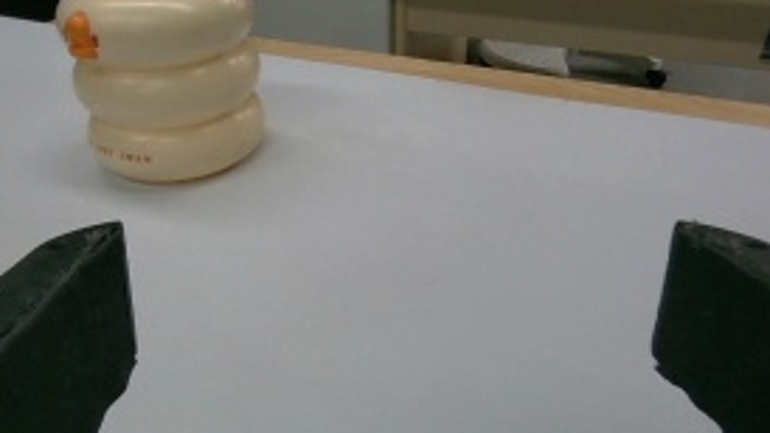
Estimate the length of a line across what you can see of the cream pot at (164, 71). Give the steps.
Actual span ≈ 9.7 cm
Edge pixels: (73, 87), (257, 63)
Span in pixels = √((257 - 73)² + (87 - 63)²) = 186 px
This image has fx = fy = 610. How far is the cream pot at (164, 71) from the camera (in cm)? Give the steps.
Distance from the camera = focal length × actual span / span in pixels = 610 × 9.7 / 186 = 31.8 cm
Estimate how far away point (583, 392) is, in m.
0.206
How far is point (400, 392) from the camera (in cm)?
21.0
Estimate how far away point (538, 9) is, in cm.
140.4
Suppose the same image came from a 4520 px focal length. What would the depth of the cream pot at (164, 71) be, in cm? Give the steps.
Distance from the camera = focal length × actual span / span in pixels = 4520 × 9.7 / 186 = 235.7 cm
